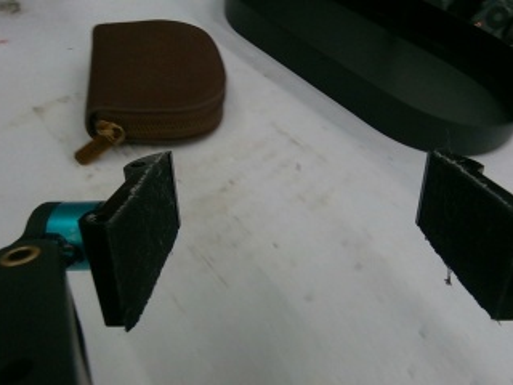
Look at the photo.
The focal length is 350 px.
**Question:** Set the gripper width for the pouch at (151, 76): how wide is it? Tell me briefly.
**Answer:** The true width of the pouch at (151, 76) is 7.7 centimeters.

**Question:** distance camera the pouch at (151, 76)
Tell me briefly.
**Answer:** The distance from the camera to the pouch at (151, 76) is 21.4 centimeters.

